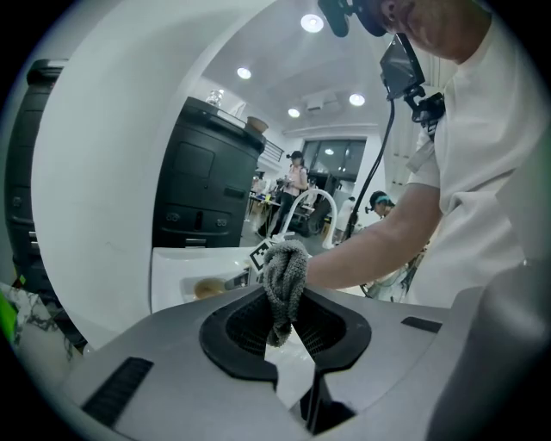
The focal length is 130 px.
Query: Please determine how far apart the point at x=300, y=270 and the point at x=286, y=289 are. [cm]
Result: Somewhere around 1.7 cm.
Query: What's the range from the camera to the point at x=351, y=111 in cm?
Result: Estimated at 345.4 cm.
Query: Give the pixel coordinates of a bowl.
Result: x=208, y=288
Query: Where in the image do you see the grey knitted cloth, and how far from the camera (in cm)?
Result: x=285, y=280, 8.6 cm
